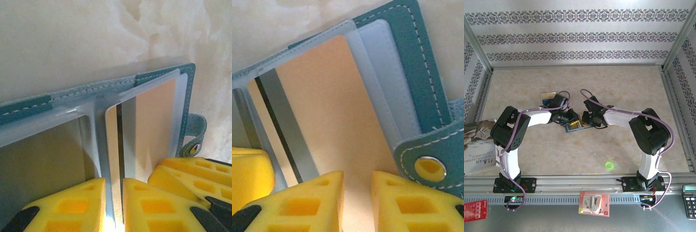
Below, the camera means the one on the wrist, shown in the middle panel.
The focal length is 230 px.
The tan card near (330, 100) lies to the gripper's left.
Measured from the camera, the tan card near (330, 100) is four inches away.
